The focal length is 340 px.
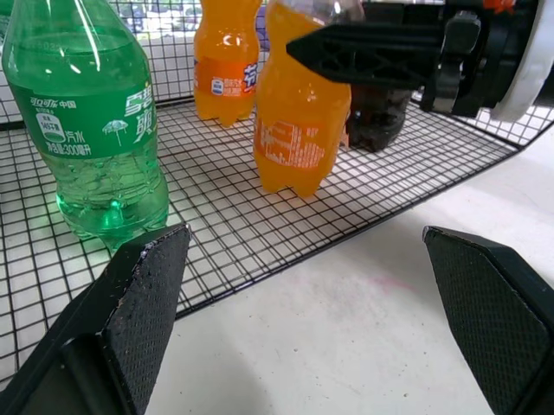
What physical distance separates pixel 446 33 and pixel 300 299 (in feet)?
0.47

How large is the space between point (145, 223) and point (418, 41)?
17.2cm

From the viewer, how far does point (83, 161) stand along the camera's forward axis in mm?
163

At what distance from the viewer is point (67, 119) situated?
149 millimetres

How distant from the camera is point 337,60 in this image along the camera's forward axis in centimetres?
15.5

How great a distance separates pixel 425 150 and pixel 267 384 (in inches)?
11.28

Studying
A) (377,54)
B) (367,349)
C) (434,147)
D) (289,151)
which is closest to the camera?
(377,54)

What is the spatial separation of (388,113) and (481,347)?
264mm

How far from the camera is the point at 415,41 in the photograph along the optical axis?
0.447ft

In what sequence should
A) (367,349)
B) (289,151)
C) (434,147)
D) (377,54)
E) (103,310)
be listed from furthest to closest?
(434,147)
(289,151)
(367,349)
(377,54)
(103,310)

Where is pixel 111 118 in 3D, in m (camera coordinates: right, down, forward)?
(-0.076, -0.042, 0.156)

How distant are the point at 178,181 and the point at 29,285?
0.396 ft

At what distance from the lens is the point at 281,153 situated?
0.23 m

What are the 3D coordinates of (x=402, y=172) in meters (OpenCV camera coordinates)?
(0.115, -0.033, 0.307)

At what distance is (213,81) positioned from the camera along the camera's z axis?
31.0 cm

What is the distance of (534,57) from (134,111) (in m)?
0.17

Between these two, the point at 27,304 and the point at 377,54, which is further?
the point at 27,304

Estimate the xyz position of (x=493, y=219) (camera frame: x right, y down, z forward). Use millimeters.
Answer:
(173, 8, 268)

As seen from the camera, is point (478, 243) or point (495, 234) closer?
point (478, 243)

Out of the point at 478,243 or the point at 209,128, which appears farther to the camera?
the point at 209,128

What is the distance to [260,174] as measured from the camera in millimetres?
256

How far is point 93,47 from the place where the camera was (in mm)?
145

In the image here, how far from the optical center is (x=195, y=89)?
328 millimetres
